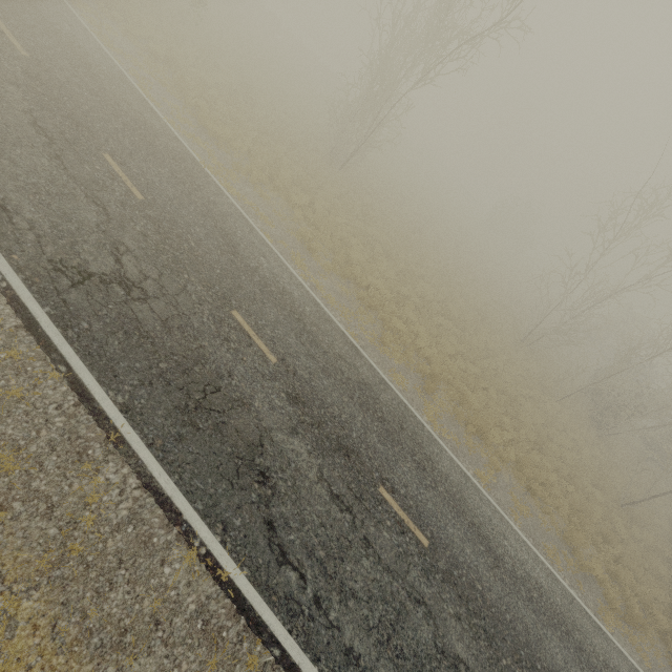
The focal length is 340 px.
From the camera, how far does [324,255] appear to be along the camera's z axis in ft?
47.2

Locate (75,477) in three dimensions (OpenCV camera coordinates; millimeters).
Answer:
(-4025, 2179, 5184)

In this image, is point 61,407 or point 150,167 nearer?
point 61,407

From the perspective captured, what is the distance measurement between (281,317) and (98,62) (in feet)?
39.0

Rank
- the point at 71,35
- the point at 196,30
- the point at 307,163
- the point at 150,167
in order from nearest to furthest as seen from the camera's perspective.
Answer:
the point at 150,167
the point at 71,35
the point at 307,163
the point at 196,30

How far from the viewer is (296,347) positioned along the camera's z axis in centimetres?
954

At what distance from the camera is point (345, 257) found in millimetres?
14242

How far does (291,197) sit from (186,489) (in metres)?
13.1

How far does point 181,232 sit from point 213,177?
13.7ft

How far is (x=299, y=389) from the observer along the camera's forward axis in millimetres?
8648

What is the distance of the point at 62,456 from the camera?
5238 millimetres

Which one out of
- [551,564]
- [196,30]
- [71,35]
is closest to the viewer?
[551,564]

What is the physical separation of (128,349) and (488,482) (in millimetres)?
11747

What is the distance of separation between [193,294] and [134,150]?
18.7 feet

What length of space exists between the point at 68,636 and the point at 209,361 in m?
4.64

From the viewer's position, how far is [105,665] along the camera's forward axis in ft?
14.1

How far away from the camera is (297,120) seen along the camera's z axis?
75.0 ft

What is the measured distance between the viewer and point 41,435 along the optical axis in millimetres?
5234

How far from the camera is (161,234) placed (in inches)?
351

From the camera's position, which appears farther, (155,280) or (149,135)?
(149,135)

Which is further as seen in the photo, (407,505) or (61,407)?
(407,505)

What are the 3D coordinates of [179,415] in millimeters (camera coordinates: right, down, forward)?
(-3028, 1529, 6480)
